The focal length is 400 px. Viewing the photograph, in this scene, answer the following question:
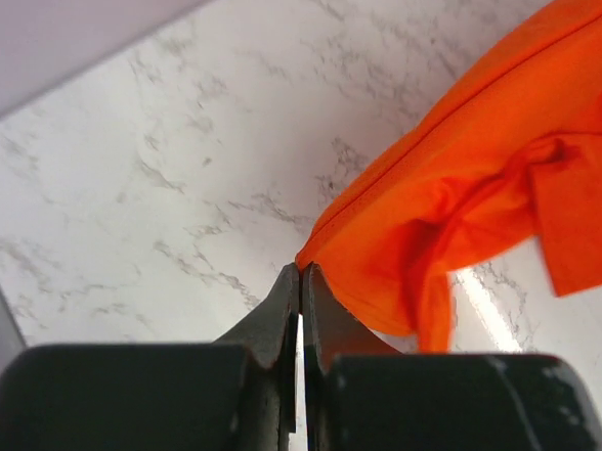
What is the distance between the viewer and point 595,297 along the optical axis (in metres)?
0.433

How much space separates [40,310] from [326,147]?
386 millimetres

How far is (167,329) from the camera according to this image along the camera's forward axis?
462 mm

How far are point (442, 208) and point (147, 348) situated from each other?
0.384 meters

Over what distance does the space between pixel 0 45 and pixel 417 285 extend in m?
0.474

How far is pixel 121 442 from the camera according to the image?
0.030m

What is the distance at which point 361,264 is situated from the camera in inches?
15.09

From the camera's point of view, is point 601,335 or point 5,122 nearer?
point 601,335

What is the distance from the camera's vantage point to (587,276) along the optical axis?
41.6 cm

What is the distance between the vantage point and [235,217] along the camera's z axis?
46.3 centimetres

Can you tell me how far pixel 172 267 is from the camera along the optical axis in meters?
0.465

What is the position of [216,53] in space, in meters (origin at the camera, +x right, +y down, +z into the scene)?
(-0.100, -0.204, 0.472)

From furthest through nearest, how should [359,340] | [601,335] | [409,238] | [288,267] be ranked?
[601,335], [409,238], [288,267], [359,340]

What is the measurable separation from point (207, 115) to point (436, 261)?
0.995 feet

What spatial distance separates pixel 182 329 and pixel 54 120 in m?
0.296

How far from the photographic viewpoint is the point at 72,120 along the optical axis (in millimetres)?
481

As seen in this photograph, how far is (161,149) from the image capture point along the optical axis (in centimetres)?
47.2

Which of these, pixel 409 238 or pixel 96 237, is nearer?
pixel 409 238

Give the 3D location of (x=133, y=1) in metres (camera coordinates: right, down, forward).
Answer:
(-0.179, -0.240, 0.424)

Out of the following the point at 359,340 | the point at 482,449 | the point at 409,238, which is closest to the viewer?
the point at 482,449

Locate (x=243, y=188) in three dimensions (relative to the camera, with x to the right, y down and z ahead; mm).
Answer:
(-67, -43, 464)

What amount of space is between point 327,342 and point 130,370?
1.98 inches

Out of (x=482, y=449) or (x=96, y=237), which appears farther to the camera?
(x=96, y=237)
